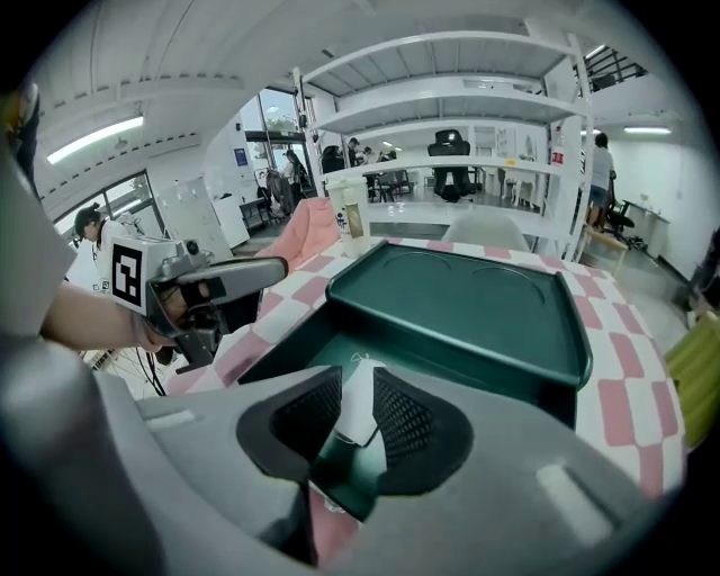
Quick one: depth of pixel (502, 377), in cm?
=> 10.0
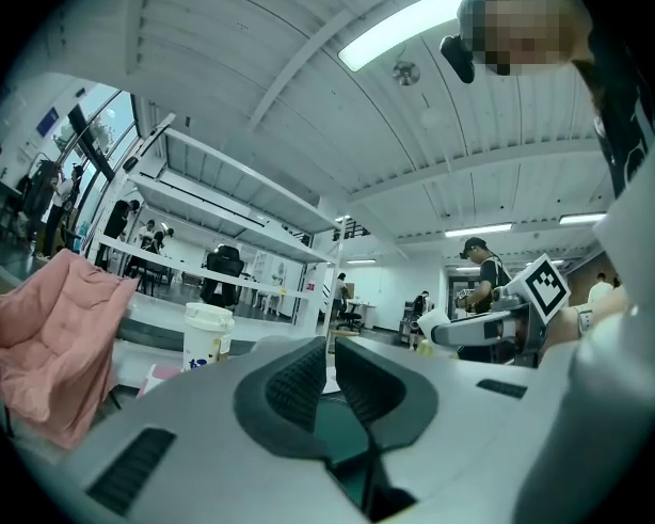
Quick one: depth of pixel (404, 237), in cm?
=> 396.2
